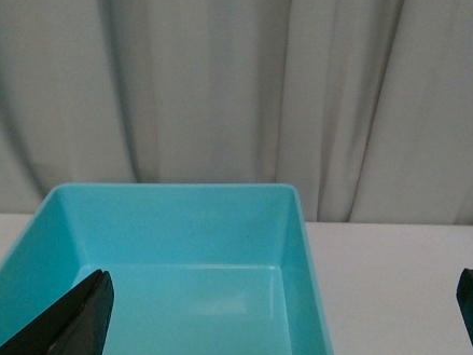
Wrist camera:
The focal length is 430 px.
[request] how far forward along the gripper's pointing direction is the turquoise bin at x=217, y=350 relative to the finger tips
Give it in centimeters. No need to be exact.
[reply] 18
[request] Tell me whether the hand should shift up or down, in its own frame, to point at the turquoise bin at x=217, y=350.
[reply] down
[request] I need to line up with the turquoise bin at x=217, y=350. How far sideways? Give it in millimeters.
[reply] 29 to the left
